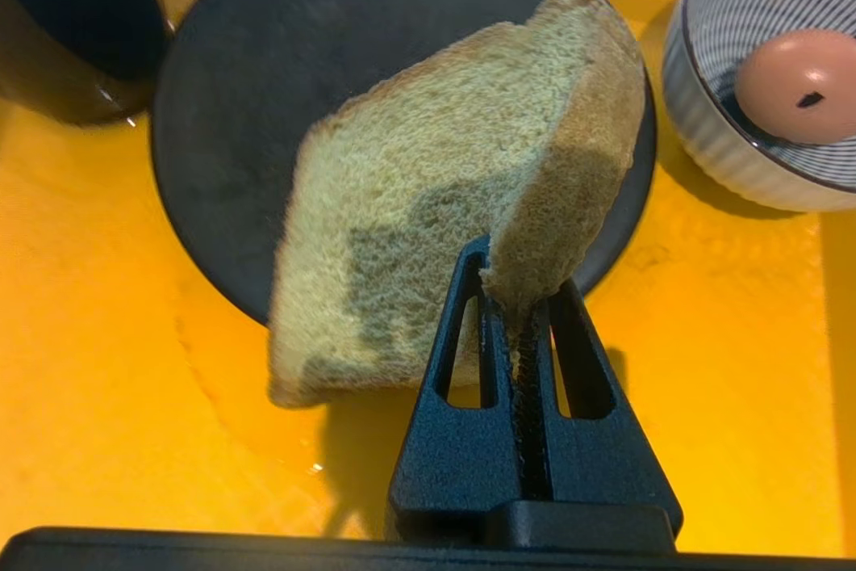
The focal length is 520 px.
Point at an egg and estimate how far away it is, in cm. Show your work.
Location: (814, 87)
Edges: (814, 30), (814, 144)
Size in pixels = 144 - 30 = 114 px
Real size: about 4.4 cm
Distance from the camera = focal length * real size / size in pixels = 520 * 4.4 / 114 = 20.1 cm
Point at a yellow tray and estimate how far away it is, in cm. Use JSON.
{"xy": [60, 352], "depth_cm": 19.0}
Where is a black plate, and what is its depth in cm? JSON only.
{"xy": [222, 150], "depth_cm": 19.8}
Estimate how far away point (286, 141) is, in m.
0.203
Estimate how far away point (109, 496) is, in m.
0.180
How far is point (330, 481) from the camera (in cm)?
18.7
